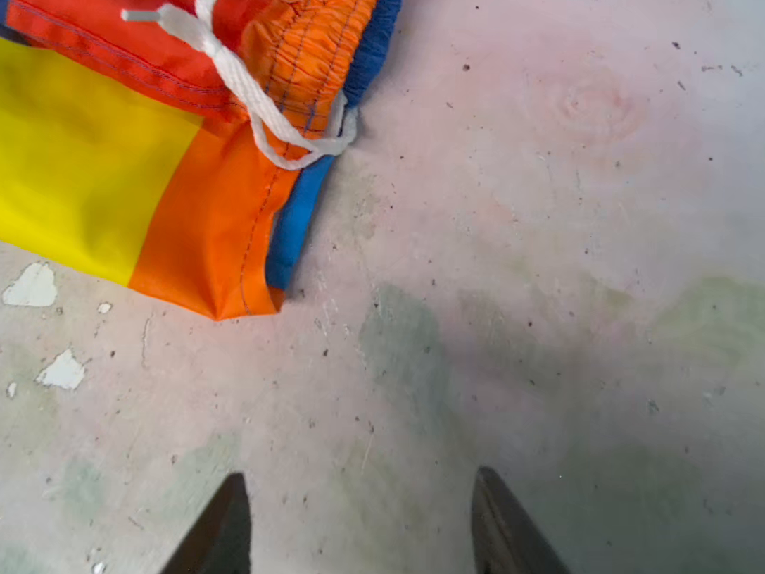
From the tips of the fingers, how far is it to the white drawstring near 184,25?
roughly 13.8 centimetres
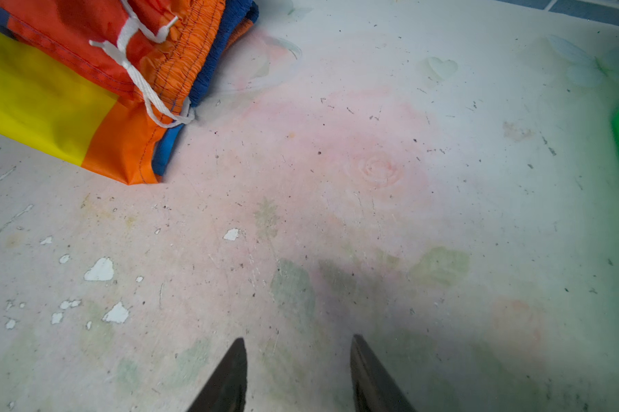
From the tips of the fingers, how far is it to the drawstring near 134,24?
roughly 25.1 centimetres
